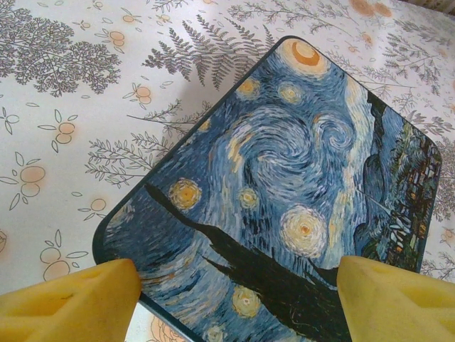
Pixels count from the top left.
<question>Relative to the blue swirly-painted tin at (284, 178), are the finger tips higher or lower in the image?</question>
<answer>Lower</answer>
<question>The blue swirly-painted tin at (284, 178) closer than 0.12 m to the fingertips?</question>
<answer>Yes</answer>
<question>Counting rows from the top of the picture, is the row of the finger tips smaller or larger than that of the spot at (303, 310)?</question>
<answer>Smaller</answer>
